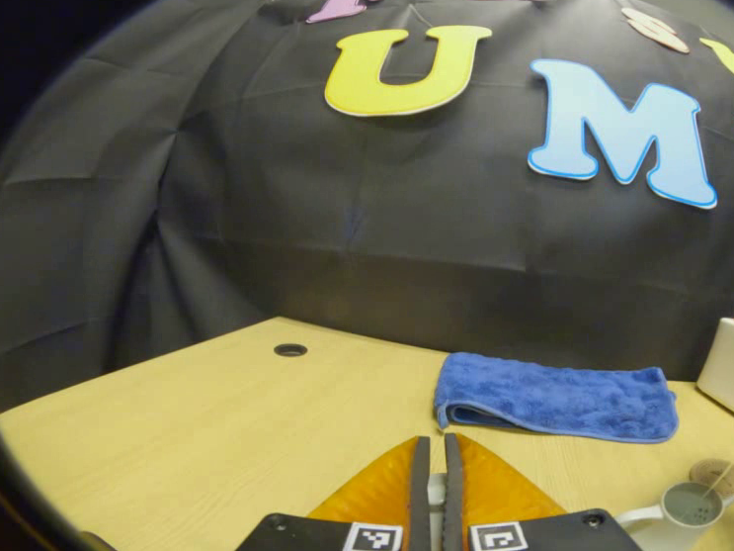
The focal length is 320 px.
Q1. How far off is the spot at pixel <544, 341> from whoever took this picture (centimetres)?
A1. 52.3

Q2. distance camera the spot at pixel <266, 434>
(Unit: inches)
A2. 11.8

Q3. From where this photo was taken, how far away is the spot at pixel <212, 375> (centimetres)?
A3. 42.8

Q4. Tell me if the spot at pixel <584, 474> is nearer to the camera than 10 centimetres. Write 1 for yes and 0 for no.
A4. 0

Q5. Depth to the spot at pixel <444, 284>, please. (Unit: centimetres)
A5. 59.7

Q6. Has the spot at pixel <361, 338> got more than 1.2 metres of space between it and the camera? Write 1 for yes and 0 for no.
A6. 0

